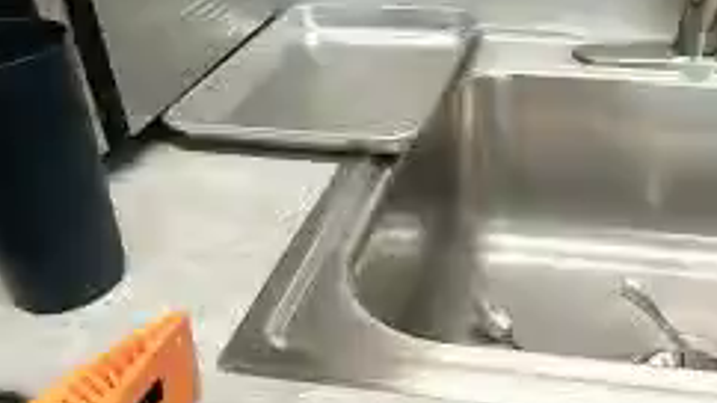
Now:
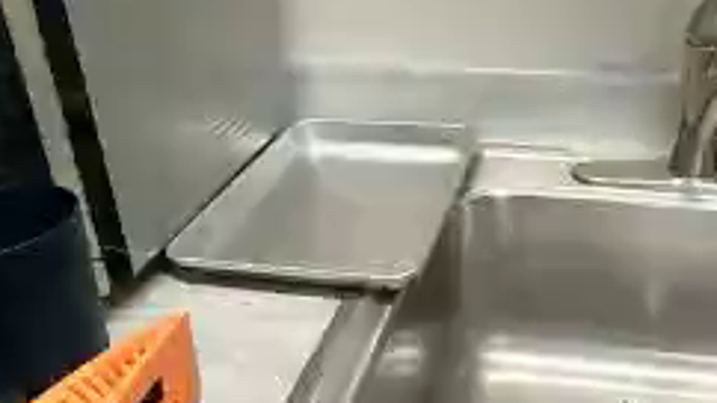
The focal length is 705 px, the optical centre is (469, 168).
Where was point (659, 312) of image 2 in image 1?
[659, 199]
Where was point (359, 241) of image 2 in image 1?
[357, 109]
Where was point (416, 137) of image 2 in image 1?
[414, 21]
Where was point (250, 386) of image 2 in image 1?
[250, 237]
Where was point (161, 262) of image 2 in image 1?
[158, 127]
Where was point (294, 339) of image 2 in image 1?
[294, 197]
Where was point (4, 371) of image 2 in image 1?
[2, 201]
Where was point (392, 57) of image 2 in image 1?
out of view
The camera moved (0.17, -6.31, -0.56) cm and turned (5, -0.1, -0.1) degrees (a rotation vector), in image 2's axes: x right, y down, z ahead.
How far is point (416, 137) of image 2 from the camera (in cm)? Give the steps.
In image 1: (414, 21)
Lens distortion: small
With the camera's turn undone = (414, 21) rotated by (-5, 0.1, 0.1) degrees = (416, 84)
Disparity in y = 84 − 137 = -53 px
Pixels from centre = 84 − 168 = -84 px
Depth = (focal length × move down − pixels from centre × move ahead) / disparity = (705 × (-6.31) − (-84) × (-0.56)) / (-53) = (-4448.55 − 47.04) / (-53) = -4495.59 / (-53) = 84.8 cm
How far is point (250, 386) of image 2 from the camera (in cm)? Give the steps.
In image 1: (250, 237)
Lens distortion: small
With the camera's turn undone = (250, 237) rotated by (-5, 0.1, 0.1) degrees = (248, 299)
Disparity in y = 299 − 386 = -87 px
Pixels from centre = 299 − 168 = 131 px
Depth = (focal length × move down − pixels from centre × move ahead) / disparity = (705 × (-6.31) − 131 × (-0.56)) / (-87) = (-4448.55 − (-73.36)) / (-87) = -4375.19 / (-87) = 50.3 cm
